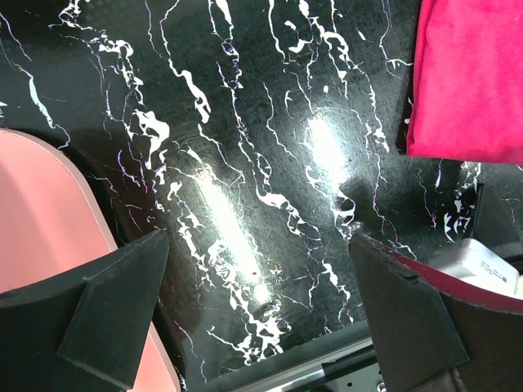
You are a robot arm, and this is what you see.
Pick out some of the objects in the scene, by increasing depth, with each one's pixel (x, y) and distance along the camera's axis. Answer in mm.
1. white plastic device: [472, 262]; 212 mm
2. red cloth: [468, 75]; 294 mm

